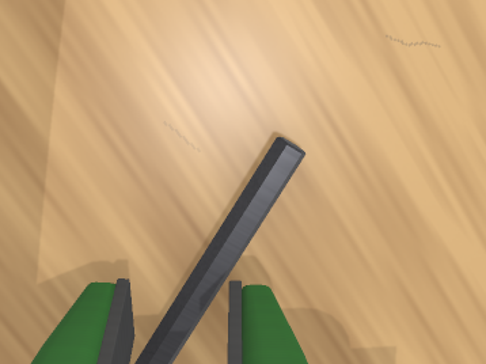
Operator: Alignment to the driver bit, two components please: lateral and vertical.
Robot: right 0.7 centimeters, up 0.8 centimeters
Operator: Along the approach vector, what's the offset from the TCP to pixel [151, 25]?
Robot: roughly 2.1 centimeters
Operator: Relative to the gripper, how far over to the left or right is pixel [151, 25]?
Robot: left 0.5 centimeters
